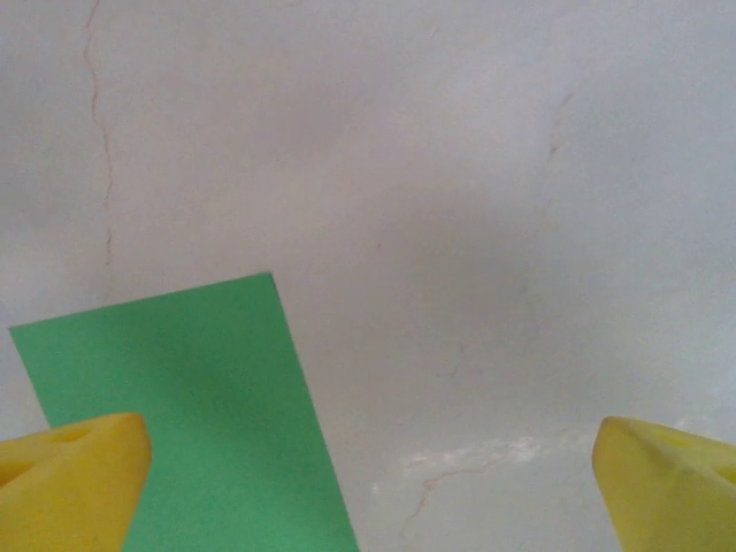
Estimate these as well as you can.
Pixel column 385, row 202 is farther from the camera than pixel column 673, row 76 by 3.7 centimeters.
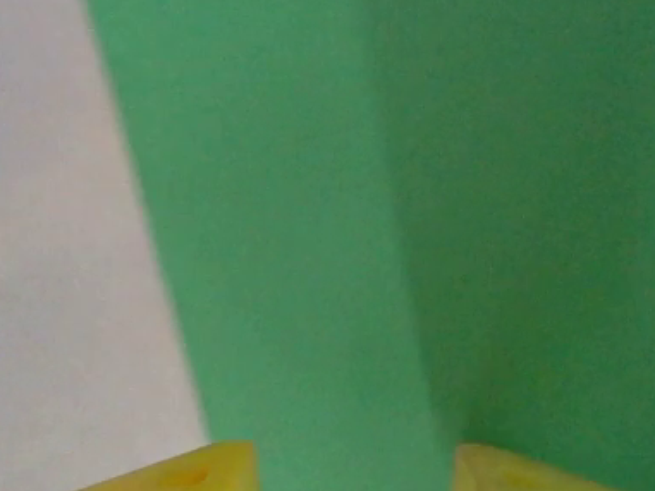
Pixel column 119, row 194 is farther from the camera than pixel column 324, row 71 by 3.2 centimeters.
